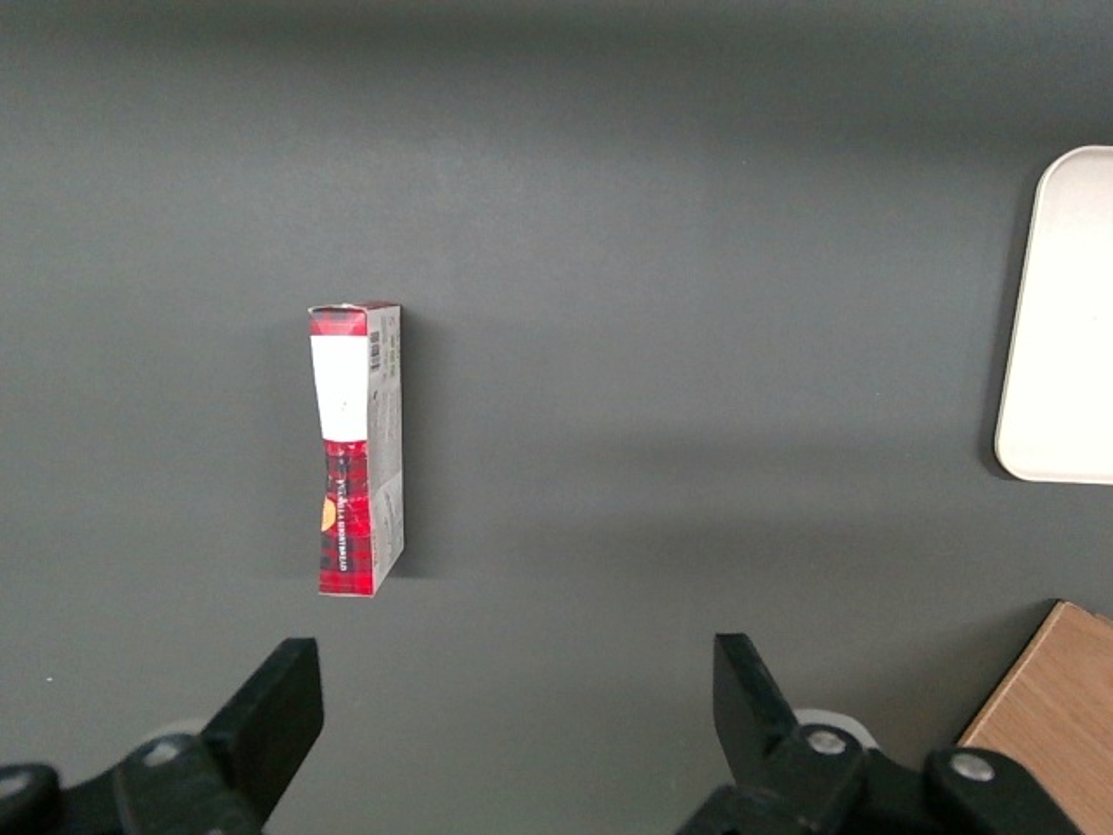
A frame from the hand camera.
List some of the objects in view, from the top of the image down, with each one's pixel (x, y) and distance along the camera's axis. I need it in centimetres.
- red and white box: [355, 348]; 43.5 cm
- white tray: [1056, 416]; 54.7 cm
- brown wooden block: [1051, 712]; 55.0 cm

